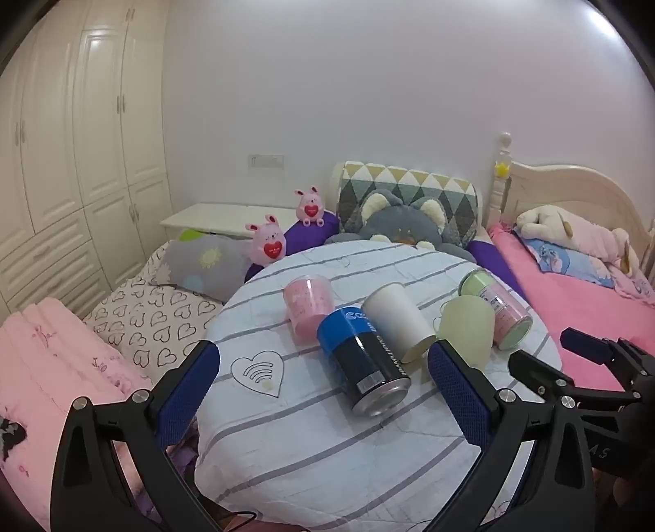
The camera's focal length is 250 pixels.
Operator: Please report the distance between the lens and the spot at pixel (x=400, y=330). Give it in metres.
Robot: around 0.279 metres
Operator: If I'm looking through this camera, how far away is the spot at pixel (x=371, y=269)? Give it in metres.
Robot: around 0.468 metres
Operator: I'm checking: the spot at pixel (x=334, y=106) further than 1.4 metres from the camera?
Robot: nope
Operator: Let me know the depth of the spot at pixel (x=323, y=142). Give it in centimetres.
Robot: around 122.5 centimetres
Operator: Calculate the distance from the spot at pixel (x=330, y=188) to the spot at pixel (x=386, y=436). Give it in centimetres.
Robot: around 110.6 centimetres
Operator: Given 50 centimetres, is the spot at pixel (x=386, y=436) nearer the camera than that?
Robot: yep
